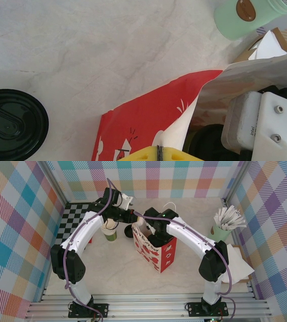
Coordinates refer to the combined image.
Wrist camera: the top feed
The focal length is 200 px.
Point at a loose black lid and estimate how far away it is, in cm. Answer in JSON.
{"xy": [20, 125], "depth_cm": 24.9}
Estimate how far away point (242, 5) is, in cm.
45.5
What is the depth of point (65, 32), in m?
0.322
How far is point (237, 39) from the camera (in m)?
0.554
